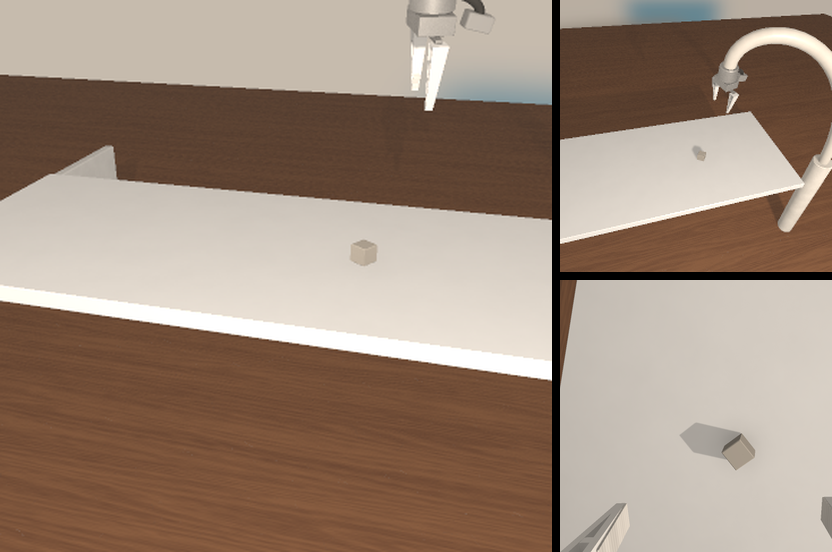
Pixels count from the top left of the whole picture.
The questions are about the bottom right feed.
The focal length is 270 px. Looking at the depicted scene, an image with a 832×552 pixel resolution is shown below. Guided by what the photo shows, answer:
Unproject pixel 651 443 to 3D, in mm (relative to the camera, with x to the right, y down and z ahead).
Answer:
(-67, 42, 433)

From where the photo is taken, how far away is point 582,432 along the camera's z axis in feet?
1.505

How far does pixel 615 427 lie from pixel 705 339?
0.196 metres

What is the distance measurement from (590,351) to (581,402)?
8.2 cm

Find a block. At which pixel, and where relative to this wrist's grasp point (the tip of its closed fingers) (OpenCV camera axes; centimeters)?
[738, 452], offset (4.6, 1.0, 25.6)

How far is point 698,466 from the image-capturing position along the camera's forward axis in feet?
1.389

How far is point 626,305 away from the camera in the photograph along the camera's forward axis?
1.303ft

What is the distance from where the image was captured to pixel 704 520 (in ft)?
1.447

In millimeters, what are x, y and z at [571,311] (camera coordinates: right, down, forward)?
(-465, -390, 1081)

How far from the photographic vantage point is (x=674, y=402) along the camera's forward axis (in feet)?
1.347

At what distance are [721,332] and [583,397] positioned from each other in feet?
0.773

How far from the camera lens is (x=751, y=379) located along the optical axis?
14.79 inches

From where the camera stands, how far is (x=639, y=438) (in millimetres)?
437

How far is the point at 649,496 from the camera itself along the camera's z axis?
455 millimetres

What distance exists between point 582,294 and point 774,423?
12.98 inches
